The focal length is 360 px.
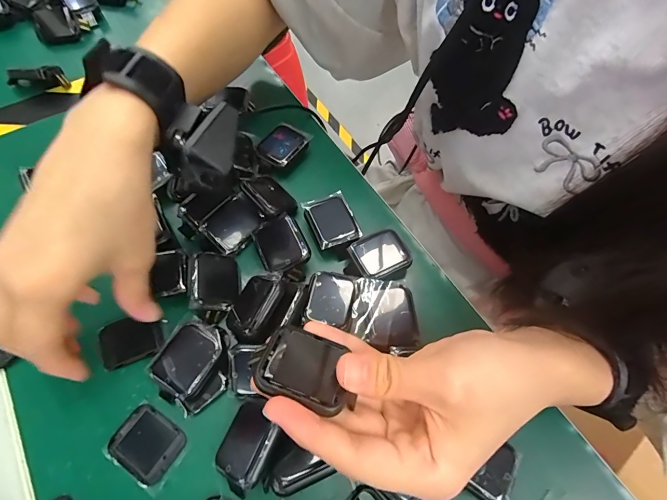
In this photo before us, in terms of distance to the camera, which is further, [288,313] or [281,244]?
[281,244]

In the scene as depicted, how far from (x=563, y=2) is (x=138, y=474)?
342 millimetres

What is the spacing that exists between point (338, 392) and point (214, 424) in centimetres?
11.2

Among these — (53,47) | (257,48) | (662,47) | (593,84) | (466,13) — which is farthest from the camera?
(53,47)

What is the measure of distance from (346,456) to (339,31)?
0.975ft

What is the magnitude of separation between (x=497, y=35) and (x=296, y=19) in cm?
16.9

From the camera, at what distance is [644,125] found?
17.7 centimetres

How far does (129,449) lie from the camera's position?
0.220 metres

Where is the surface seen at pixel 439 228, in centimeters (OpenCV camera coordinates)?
(11.9, -2.4, 40.1)

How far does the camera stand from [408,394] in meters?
0.161

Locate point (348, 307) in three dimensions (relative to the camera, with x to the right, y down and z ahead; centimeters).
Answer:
(1.1, 4.0, 25.0)

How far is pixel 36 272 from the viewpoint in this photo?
0.168 meters

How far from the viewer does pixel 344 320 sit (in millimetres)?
245

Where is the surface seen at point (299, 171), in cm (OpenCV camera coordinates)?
(-3.0, -7.0, 32.0)

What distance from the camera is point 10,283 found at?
0.166 m

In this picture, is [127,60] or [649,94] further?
[127,60]

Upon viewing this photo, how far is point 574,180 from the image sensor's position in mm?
210

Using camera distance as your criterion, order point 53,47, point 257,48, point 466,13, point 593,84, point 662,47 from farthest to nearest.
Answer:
point 53,47 > point 257,48 > point 466,13 > point 593,84 > point 662,47

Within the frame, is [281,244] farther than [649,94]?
Yes

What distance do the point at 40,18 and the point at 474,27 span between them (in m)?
0.455

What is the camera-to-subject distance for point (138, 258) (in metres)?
0.203

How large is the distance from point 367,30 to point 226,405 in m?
0.301

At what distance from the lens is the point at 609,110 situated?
186 mm
